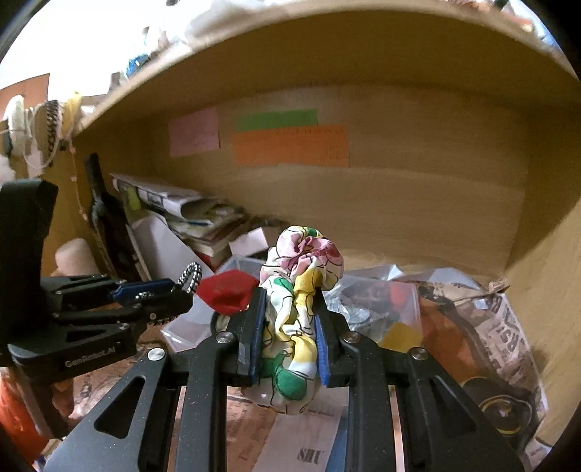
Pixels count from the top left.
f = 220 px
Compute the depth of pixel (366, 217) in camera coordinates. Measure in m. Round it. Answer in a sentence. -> Its depth is about 0.34 m.
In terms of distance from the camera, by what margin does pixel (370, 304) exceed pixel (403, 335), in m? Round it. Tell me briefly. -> 0.12 m farther.
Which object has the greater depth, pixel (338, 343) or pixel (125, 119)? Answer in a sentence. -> Pixel (125, 119) lies farther out.
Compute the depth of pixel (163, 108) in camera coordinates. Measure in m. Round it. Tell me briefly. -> Around 0.29 m.
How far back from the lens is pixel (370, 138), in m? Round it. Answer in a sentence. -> Its depth is about 0.28 m.
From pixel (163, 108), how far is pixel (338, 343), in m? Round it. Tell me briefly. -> Straight line: 0.41 m.
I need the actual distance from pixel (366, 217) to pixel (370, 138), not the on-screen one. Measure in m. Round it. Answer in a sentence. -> It comes to 0.12 m.
